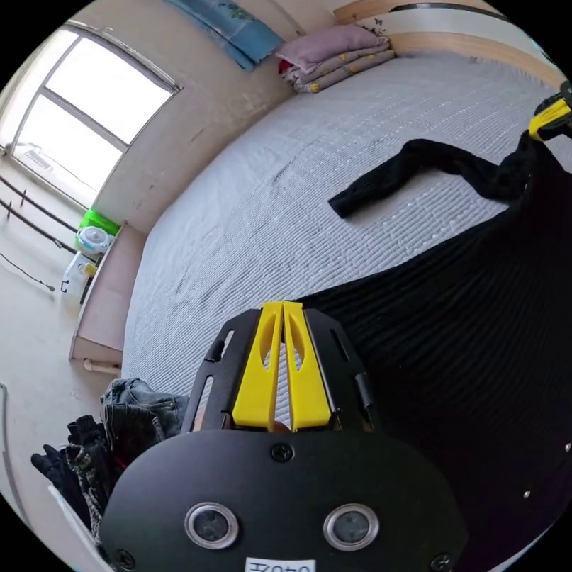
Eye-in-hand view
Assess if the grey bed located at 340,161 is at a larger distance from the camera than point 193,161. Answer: No.
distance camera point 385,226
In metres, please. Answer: I'd estimate 0.27 metres.
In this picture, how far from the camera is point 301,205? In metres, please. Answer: 0.41 metres, roughly.
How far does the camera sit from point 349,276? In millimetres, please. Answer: Looks like 273 millimetres.
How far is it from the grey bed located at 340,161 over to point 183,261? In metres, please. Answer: Straight line: 0.59 metres.
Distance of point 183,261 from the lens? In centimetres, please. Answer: Somewhere near 66 centimetres.
